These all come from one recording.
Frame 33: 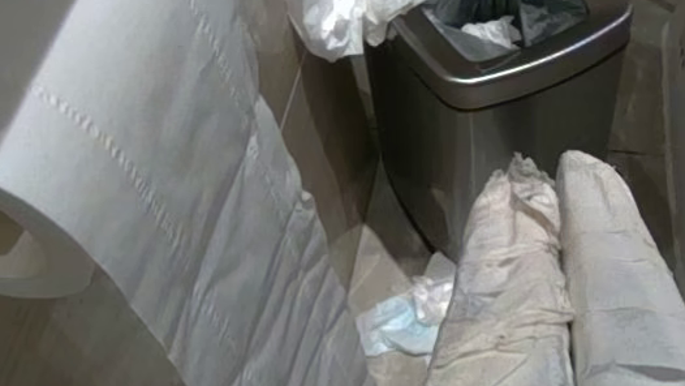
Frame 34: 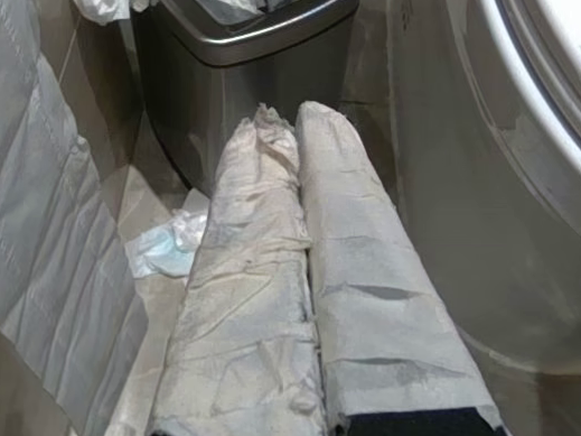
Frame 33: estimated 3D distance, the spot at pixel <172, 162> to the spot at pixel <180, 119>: 1.1 centimetres
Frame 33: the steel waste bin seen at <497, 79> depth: 60.3 centimetres
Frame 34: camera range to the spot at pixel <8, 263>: 24.6 centimetres
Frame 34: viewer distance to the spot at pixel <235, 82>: 64.2 centimetres
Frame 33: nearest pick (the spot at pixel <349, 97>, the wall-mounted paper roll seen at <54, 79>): the wall-mounted paper roll seen at <54, 79>
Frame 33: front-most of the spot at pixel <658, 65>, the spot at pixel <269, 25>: the spot at pixel <269, 25>
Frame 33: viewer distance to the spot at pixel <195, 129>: 22.6 centimetres
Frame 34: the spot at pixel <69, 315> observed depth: 33.0 centimetres
